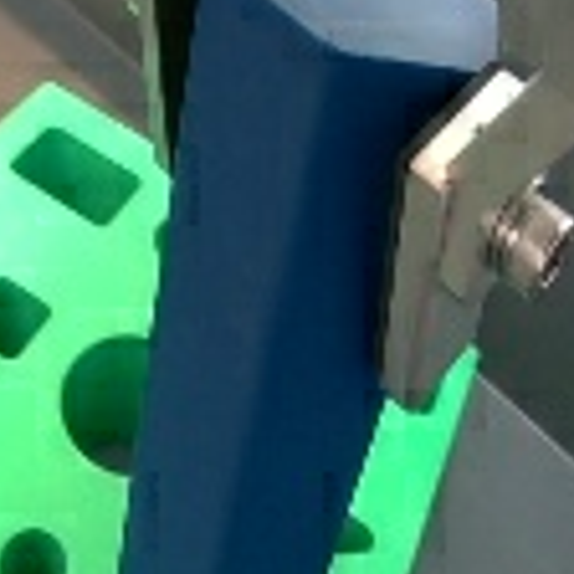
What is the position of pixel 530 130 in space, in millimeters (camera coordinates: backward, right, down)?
(-108, 32, -15)

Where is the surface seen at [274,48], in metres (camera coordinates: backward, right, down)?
(-0.127, -0.002, -0.027)

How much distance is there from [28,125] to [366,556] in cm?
21.7

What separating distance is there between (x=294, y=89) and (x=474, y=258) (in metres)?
0.03

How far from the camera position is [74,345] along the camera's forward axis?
30.5 centimetres

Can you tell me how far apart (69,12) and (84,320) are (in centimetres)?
26.4

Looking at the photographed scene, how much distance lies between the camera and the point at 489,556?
35.5 centimetres

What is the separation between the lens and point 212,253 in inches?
5.63

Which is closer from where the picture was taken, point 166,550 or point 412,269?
point 412,269

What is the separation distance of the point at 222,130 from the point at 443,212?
0.04 metres

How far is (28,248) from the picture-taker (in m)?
0.33

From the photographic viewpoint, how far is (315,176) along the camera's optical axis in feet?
0.42

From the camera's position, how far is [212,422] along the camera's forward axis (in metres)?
0.15

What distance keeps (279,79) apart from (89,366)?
205mm

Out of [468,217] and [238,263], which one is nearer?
[468,217]

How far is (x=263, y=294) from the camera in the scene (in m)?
0.14

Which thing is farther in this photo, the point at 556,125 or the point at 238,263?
the point at 238,263

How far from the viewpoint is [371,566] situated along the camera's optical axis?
0.911ft

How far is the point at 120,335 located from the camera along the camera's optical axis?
314mm

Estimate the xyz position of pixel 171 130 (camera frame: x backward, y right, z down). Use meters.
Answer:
(-0.157, -0.022, -0.022)

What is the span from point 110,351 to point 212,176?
0.616 ft

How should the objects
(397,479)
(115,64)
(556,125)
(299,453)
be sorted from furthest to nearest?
1. (115,64)
2. (397,479)
3. (299,453)
4. (556,125)

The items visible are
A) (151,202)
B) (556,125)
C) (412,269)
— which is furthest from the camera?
(151,202)
